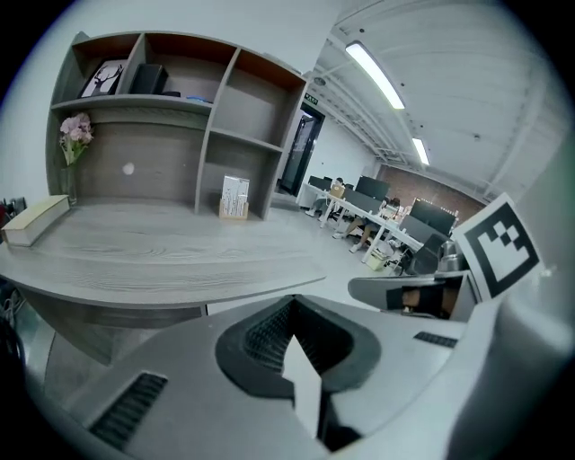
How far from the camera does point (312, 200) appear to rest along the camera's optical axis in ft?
12.251

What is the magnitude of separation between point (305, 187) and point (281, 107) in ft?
10.289

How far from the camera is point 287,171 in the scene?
3.891 m

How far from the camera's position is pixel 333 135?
3180 mm

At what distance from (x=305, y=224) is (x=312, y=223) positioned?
0.885 feet

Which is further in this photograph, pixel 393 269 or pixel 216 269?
pixel 393 269

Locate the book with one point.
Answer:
(36, 218)

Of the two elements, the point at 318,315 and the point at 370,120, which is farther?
the point at 370,120

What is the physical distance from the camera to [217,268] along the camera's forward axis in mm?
251

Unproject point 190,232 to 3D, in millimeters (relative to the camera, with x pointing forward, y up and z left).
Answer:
(314, -8, 263)

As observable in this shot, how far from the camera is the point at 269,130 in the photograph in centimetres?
48.0

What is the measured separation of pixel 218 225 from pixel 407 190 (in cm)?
532.4

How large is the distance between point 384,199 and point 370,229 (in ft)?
2.310

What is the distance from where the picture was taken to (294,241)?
1.516ft

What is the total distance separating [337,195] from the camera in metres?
2.575

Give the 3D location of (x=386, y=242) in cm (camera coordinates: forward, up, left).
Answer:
(217.1, -24.0, -178.4)

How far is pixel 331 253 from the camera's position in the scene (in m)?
2.015

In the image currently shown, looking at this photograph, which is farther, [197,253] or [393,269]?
[393,269]
